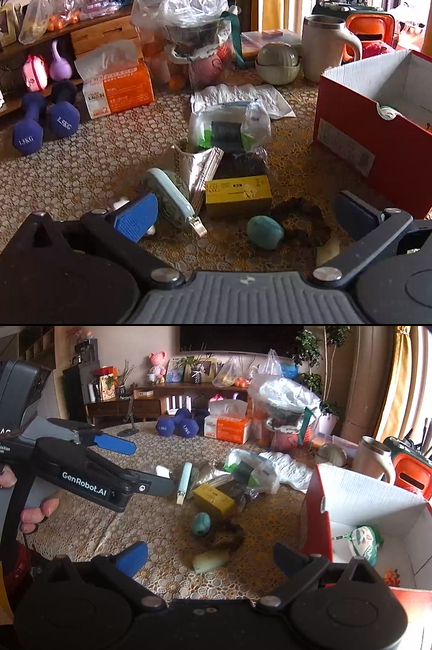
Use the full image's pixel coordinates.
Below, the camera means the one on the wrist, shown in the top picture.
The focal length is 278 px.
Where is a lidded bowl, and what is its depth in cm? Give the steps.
Location: (279, 60)
Endpoints: (255, 64), (300, 64)
Apparent span = 300 - 255 = 45 px
Actual span ≈ 9.1 cm
Distance from the camera = focal length × actual span / apparent span = 278 × 9.1 / 45 = 56.2 cm
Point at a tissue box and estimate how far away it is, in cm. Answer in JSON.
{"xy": [118, 89], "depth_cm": 45.7}
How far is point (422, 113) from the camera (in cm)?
46.3
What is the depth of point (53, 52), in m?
1.267
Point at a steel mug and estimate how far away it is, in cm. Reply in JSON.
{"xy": [323, 47], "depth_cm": 51.8}
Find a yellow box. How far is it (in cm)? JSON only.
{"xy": [237, 195], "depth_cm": 28.4}
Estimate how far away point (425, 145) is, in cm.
24.2
